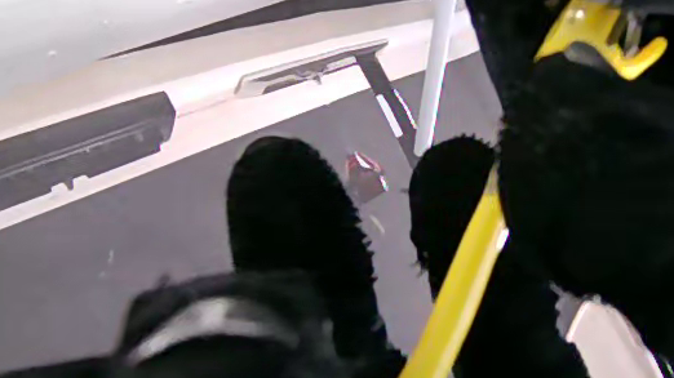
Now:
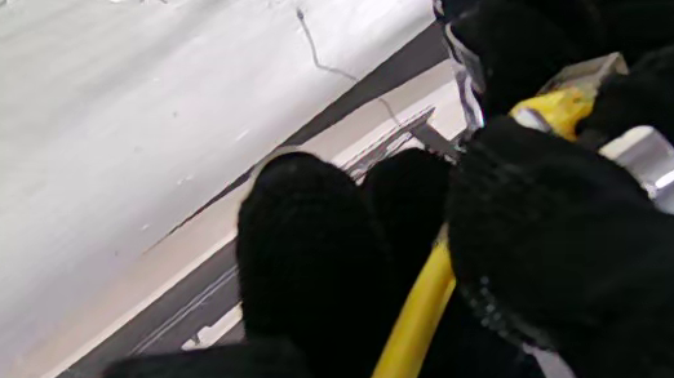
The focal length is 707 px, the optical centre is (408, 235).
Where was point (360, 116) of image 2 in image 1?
[312, 23]
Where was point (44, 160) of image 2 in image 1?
out of view
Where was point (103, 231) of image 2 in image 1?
[4, 42]
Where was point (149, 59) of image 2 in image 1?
out of view
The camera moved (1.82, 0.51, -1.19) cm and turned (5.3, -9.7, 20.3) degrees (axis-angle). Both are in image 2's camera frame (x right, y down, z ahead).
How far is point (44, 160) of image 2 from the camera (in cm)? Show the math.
In image 1: out of view, so can't triangulate
Depth by eye ≈ 30.3 cm
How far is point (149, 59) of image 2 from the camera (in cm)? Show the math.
In image 1: out of view, so can't triangulate
Depth by eye ≈ 31.4 cm
